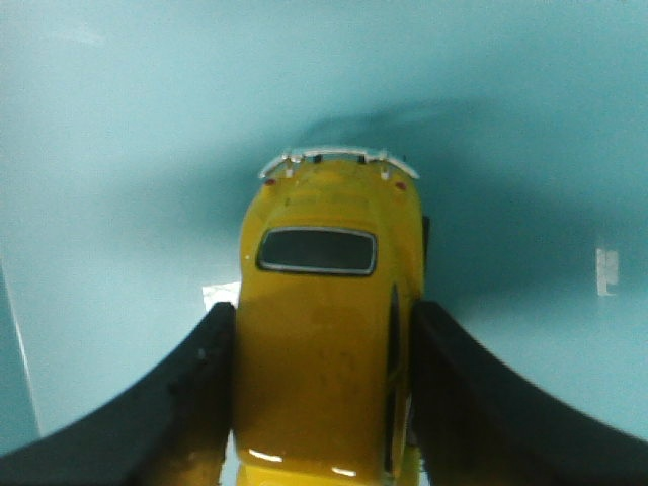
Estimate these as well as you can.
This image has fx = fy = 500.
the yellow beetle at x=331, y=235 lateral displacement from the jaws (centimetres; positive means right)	0.2
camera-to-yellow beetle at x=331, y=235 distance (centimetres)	10.6
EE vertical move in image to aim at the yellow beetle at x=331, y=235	up
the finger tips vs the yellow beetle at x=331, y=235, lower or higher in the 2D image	lower
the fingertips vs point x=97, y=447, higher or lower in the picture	higher
